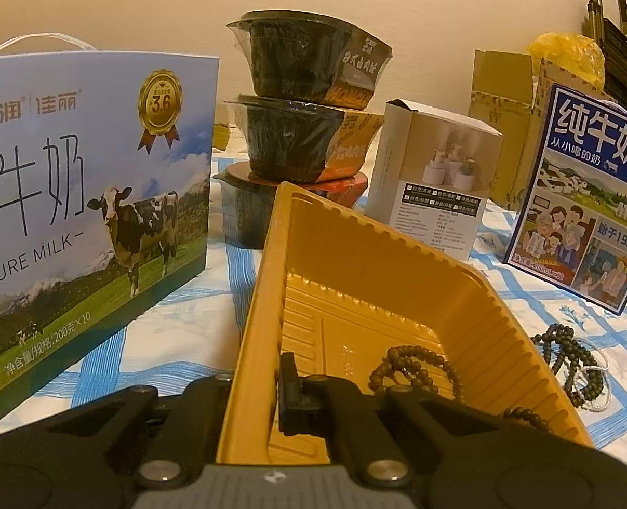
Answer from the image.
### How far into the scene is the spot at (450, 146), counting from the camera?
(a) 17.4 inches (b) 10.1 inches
a

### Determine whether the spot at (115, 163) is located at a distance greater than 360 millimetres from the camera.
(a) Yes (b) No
b

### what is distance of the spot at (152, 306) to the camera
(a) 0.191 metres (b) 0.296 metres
b

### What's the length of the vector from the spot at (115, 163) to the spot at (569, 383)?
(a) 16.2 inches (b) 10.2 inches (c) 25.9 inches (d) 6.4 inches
a

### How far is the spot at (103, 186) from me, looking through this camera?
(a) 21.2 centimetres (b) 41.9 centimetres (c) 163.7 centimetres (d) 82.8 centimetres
a

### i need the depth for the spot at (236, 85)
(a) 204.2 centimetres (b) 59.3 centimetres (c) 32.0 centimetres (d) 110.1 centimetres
d

